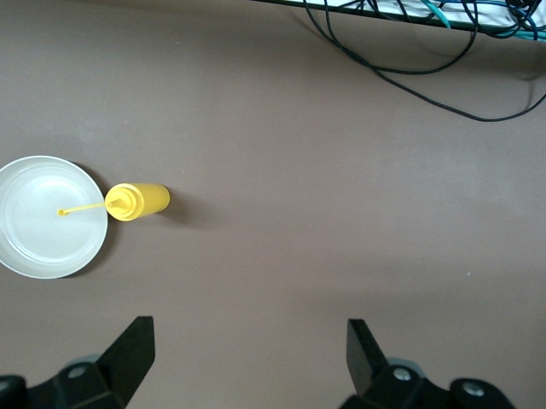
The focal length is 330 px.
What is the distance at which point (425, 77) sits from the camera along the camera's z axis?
56.7 centimetres

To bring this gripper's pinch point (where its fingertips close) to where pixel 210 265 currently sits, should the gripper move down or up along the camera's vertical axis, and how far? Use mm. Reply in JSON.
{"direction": "down", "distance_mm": 42}

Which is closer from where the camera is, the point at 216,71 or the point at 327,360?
the point at 216,71

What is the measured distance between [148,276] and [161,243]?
0.204 ft

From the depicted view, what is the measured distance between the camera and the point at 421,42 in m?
0.56

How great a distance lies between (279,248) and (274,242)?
0.01 m

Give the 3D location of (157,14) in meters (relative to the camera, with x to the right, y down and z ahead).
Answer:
(-0.194, -0.316, 0.538)

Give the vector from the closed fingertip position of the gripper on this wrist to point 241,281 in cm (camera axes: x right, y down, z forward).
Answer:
(-4.7, 7.1, 40.6)

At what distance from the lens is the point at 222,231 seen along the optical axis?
562mm

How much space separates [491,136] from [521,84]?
0.10 metres

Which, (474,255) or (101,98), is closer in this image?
(101,98)

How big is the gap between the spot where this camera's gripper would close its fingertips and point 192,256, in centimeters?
42.0

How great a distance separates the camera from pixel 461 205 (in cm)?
58.3

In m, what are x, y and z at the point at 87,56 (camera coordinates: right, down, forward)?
(-0.308, -0.245, 0.537)

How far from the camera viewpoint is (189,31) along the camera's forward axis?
54.2 centimetres

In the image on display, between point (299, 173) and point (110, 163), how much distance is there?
1.042 feet

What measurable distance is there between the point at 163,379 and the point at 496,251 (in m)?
0.63

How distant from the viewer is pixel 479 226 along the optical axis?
23.08 inches

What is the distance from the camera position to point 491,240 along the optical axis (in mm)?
589

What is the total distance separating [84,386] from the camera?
9.9 cm

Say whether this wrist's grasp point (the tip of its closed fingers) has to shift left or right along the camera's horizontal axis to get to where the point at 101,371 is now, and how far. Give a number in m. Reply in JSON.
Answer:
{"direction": "left", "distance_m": 0.049}

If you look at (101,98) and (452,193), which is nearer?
(101,98)

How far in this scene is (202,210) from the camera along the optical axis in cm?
55.9

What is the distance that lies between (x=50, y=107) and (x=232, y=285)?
42.3 cm

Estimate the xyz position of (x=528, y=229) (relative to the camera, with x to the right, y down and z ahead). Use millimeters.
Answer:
(458, 43, 591)
